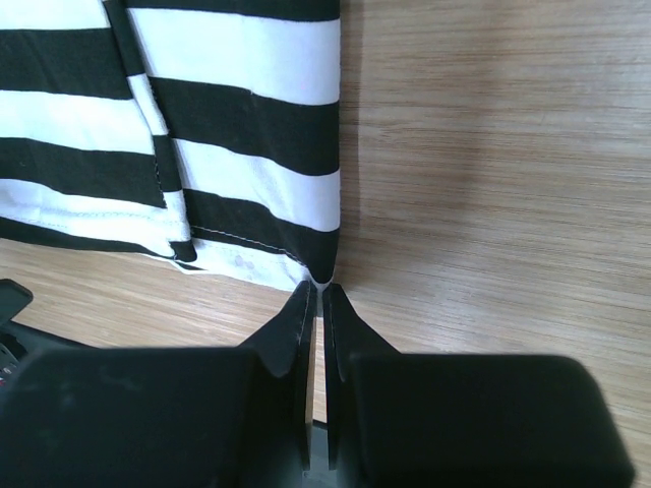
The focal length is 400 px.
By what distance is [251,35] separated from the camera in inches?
3.94

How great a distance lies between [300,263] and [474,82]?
78 mm

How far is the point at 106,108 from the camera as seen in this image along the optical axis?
13.3 centimetres

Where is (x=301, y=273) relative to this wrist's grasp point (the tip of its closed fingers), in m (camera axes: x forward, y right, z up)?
(-0.006, -0.006, 0.007)

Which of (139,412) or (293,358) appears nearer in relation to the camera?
(139,412)

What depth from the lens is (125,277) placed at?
0.678 ft

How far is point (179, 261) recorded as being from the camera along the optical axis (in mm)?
164

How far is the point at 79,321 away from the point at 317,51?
0.251 m

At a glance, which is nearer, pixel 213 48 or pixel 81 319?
pixel 213 48

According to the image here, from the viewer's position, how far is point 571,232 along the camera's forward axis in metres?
0.107

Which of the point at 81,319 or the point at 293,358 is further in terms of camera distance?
the point at 81,319

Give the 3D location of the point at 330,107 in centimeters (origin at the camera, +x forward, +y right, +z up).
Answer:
(10.5, 0.1, 3.6)

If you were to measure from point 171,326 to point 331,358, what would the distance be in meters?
0.168

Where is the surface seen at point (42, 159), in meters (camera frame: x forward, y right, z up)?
(0.161, -0.116, 0.035)

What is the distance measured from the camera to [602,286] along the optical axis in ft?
0.368

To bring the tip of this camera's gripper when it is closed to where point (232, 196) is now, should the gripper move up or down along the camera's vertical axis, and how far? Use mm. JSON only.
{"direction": "up", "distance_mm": 34}

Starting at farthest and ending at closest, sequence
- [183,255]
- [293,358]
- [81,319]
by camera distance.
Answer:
[81,319] → [183,255] → [293,358]

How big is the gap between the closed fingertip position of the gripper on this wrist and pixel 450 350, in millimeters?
54

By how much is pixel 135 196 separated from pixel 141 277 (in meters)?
0.063

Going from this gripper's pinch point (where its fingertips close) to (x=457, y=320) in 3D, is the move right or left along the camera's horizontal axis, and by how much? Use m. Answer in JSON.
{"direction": "right", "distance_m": 0.049}

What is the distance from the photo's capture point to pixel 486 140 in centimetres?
10.1

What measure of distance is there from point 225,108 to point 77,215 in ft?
0.322

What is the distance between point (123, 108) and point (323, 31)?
0.249 feet

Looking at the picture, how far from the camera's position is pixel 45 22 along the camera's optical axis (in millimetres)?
123

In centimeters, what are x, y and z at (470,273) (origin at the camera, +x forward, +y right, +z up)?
(12.6, 4.6, -1.0)

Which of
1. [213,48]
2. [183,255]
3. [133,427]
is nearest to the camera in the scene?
[133,427]

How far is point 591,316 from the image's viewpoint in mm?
119
